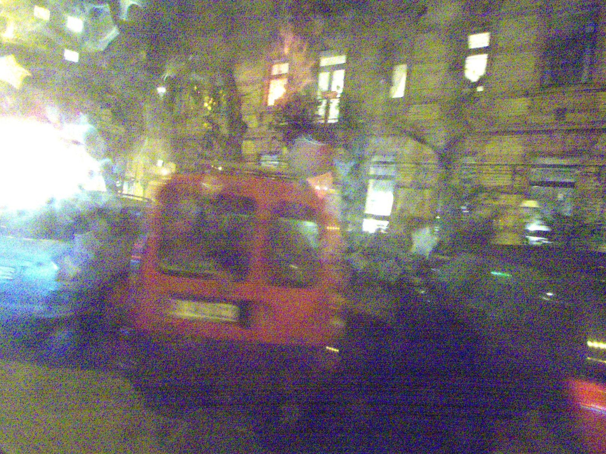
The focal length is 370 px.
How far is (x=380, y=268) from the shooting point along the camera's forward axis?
7571 mm

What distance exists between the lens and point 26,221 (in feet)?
12.5

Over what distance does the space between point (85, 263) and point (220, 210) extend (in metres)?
2.14

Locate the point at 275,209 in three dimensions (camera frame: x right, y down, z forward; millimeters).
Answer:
(-185, -111, 2549)

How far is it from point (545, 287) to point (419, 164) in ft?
29.3

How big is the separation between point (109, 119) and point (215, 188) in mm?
12992

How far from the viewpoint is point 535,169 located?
28.6ft

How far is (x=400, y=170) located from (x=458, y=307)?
30.6 ft

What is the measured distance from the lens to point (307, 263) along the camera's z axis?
3130 mm

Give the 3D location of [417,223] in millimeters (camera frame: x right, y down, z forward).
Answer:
(3514, -111, 11293)

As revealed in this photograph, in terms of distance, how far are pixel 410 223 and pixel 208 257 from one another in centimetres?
955

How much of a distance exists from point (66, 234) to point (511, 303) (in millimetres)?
3907

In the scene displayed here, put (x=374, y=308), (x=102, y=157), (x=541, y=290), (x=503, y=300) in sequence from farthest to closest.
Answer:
(x=102, y=157)
(x=374, y=308)
(x=503, y=300)
(x=541, y=290)

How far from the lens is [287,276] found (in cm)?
295

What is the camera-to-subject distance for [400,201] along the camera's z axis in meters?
11.6

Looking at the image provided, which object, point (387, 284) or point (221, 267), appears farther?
point (387, 284)

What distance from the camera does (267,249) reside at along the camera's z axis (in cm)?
250

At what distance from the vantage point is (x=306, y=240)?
2.53 meters

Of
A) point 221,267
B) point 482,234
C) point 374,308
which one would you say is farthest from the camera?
point 374,308

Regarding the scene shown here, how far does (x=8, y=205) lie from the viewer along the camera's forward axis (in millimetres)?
4028

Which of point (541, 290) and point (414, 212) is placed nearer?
point (541, 290)

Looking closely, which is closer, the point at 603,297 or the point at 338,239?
the point at 603,297

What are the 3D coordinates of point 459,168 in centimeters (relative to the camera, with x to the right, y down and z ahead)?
(335, -122, 793)
